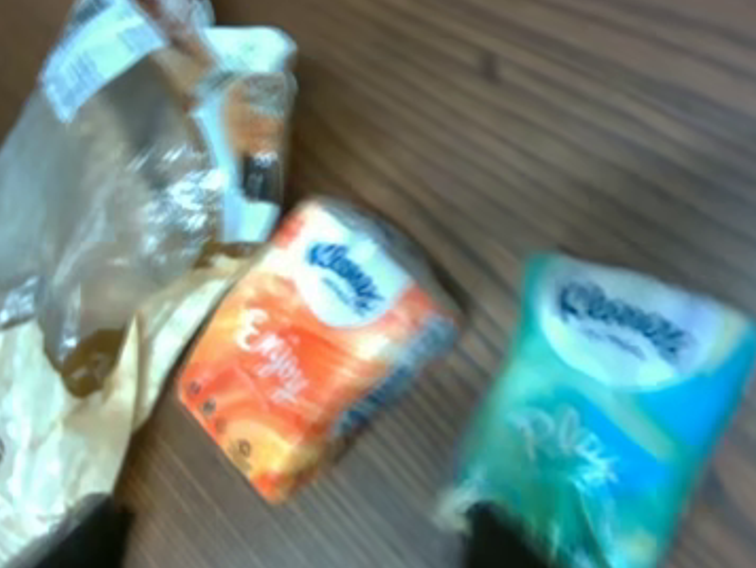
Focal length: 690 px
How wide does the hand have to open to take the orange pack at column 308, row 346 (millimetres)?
52
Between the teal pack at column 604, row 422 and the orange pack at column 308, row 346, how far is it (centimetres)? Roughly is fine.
8
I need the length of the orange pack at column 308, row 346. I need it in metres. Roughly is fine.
0.08
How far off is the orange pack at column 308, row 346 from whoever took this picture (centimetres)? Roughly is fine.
19
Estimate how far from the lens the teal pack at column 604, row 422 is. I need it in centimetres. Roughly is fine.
15
